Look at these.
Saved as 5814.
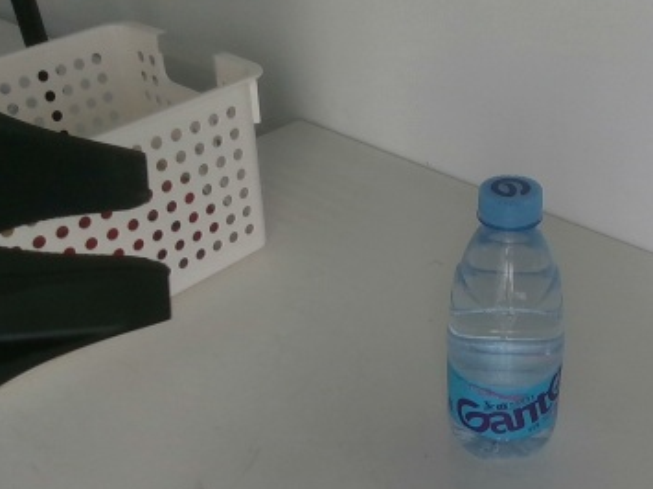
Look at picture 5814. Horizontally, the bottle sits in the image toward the right.
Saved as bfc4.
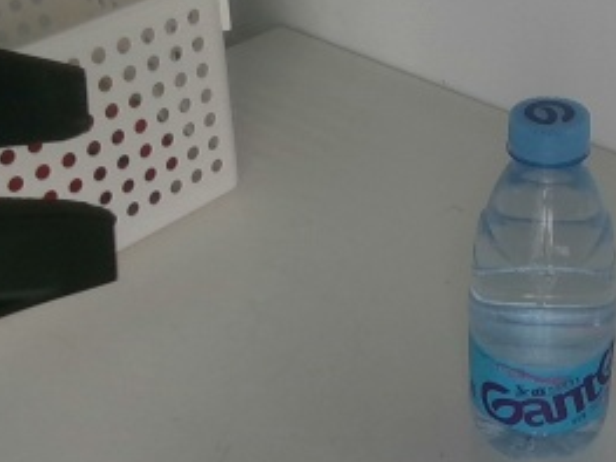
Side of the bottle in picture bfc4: right.
